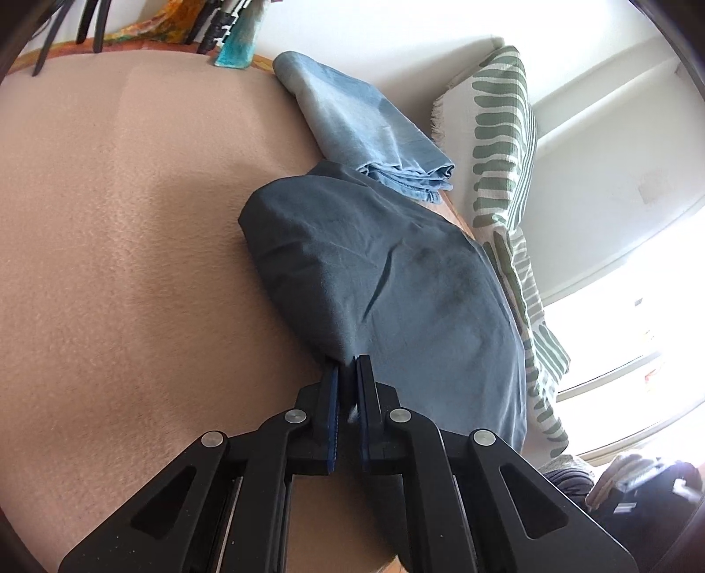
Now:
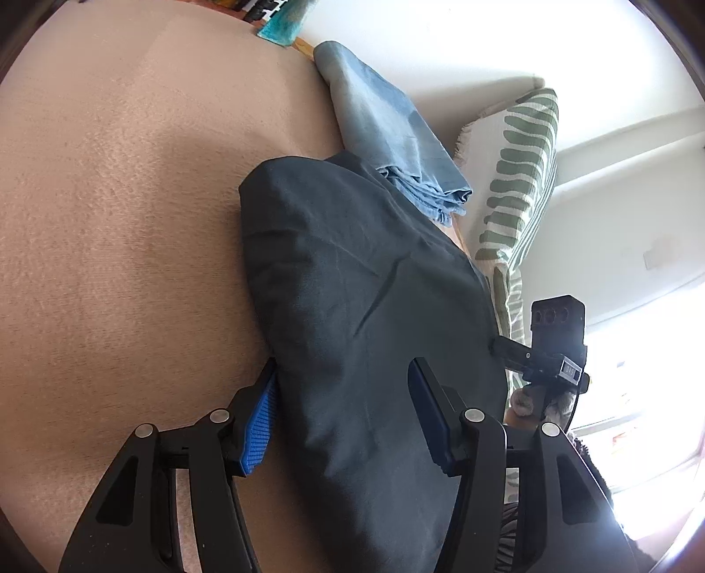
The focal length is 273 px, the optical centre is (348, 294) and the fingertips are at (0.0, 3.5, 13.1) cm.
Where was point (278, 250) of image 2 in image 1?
[288, 261]
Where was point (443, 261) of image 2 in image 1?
[436, 240]
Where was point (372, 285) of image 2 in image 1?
[372, 275]
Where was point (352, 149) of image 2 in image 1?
[329, 156]
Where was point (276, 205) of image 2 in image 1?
[275, 224]
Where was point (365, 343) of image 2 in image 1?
[372, 328]
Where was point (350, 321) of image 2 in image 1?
[358, 310]
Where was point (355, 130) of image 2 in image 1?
[329, 136]
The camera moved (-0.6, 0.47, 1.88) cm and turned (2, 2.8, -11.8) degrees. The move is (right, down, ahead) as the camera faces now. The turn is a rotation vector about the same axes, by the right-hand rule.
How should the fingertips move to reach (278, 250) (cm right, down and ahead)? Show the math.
Match in image 1: (288, 261)
Lens distortion: small
With the camera's turn undone = (288, 261) rotated by (-2, -2.8, 11.8) degrees = (281, 257)
Parallax in y = 257 - 250 = 7 px, too small to triangulate
Depth by eye ≈ 11.3 cm
Right of the camera = (x - centre x) * depth / focal length = (278 - 348) * 11.3 / 273 = -2.9 cm
Down from the camera = (y - centre y) * depth / focal length = (250 - 294) * 11.3 / 273 = -1.8 cm
Offset = (right, down, depth) - fingertips = (-2.9, -1.8, 11.3) - (0.0, 3.5, 13.1) = (-2.9, -5.3, -1.8) cm
Would closing now pinch that exact spot? no
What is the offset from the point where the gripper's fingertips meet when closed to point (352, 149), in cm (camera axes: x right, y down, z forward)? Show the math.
Match in image 1: (329, 156)
Lens distortion: too large to triangulate
Depth by eye ≈ 21.4 cm
Right of the camera ≈ 0.4 cm
Down from the camera ≈ -12.6 cm
Offset = (right, down, depth) - fingertips = (0.4, -12.6, 21.4) - (0.0, 3.5, 13.1) = (0.4, -16.1, 8.3) cm
Would closing now pinch that exact spot? no
